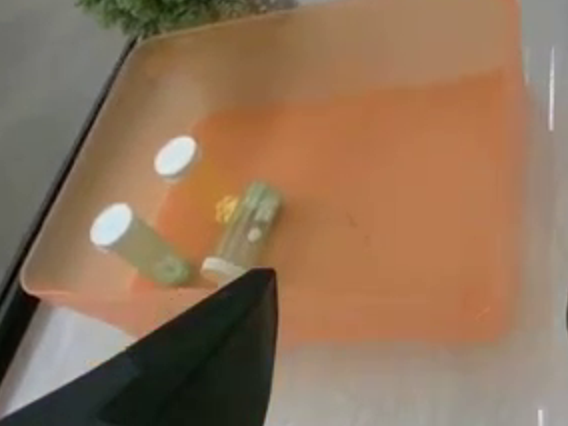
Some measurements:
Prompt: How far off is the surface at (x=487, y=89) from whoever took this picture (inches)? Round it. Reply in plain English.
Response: Somewhere near 14 in.

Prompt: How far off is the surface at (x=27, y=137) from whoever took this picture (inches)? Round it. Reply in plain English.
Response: Somewhere near 89 in.

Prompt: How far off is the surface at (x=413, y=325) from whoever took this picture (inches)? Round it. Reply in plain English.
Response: Somewhere near 11 in.

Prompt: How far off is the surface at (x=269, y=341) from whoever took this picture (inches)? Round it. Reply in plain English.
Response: Somewhere near 4 in.

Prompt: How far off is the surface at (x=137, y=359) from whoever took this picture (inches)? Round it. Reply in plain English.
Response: Somewhere near 3 in.

